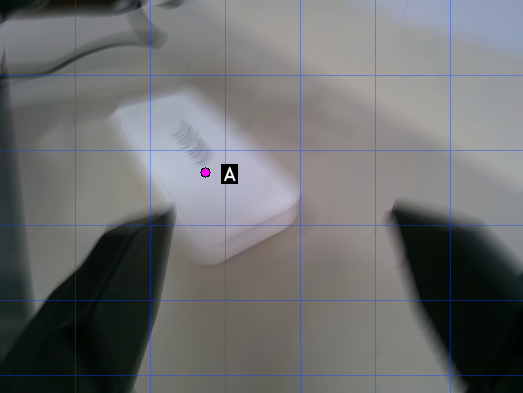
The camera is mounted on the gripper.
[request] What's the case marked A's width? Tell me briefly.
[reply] The case marked A has a width of 91 mm.
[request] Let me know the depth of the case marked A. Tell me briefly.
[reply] From where the picture was taken, the case marked A is about 254 mm away.
